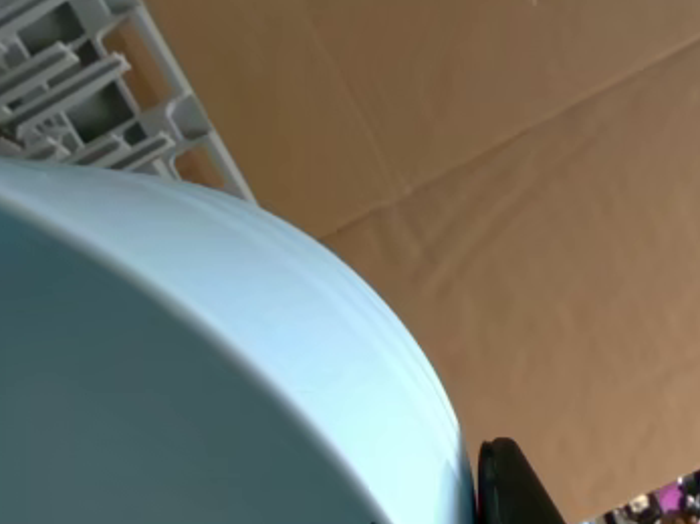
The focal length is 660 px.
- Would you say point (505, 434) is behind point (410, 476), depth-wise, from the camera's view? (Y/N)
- Y
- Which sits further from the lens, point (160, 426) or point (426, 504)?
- point (160, 426)
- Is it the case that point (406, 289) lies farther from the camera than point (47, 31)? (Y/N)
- Y
